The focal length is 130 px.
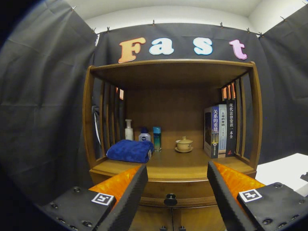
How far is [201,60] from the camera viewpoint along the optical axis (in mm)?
357

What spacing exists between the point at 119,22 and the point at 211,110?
2.00m

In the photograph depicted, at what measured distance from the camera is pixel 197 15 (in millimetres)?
1323

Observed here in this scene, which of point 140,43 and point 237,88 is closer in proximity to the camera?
point 237,88

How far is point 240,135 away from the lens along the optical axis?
1.493ft

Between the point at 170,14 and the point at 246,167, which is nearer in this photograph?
the point at 246,167

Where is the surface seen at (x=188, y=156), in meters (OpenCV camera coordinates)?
(0.149, 0.217, 0.556)

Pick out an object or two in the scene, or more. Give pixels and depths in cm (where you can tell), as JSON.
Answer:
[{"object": "counter", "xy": [177, 165], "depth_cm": 45.7}, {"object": "small lidded cup", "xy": [183, 144], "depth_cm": 60.0}, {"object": "folded blue towel", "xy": [130, 150], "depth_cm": 50.6}, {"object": "white table", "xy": [293, 171]}, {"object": "drawer", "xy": [173, 195], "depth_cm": 32.7}]

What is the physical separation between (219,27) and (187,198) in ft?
6.98

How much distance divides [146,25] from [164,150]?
1801 mm

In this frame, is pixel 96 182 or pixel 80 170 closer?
pixel 96 182

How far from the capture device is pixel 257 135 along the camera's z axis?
31.1 cm

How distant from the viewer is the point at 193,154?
575mm

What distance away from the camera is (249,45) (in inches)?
46.66

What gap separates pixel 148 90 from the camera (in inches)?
29.48

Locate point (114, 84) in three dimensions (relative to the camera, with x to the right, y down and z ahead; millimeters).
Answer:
(-200, -173, 621)

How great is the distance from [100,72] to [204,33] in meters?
1.58

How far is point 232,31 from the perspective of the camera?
1234mm
